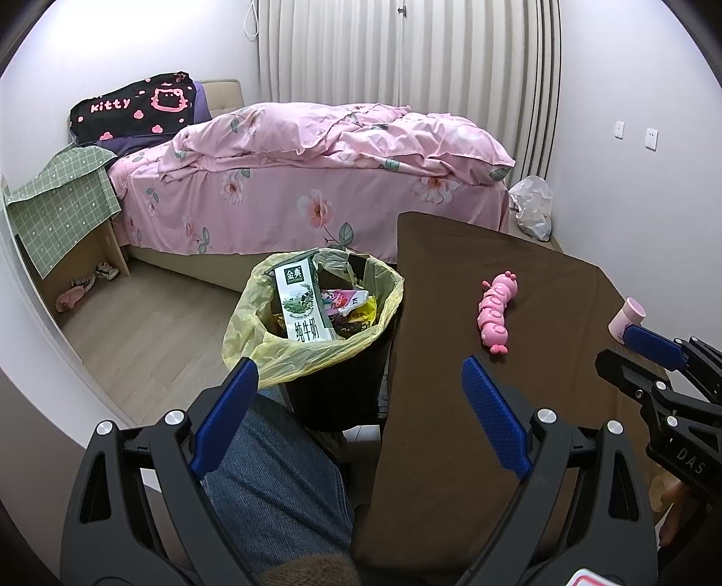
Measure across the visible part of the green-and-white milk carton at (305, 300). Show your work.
Real size ≈ 5.6 cm
Edge pixels: (281, 306), (321, 297)
Size in the image = √((321 - 281)² + (306 - 297)²) = 41 px
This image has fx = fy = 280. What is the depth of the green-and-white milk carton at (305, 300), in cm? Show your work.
Depth = focal length · real size / size in the image = 280 · 5.6 / 41 = 38.2 cm
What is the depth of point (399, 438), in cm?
20.2
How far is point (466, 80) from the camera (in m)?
1.643
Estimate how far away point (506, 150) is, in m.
1.865
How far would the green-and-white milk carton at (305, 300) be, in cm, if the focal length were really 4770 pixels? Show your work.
Depth = focal length · real size / size in the image = 4770 · 5.6 / 41 = 651.5 cm
